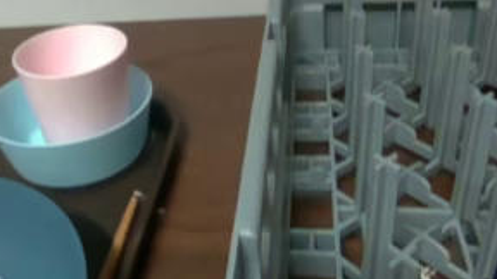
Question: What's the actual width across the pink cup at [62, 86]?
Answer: 7 cm

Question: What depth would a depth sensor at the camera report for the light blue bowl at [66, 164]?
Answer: 36 cm

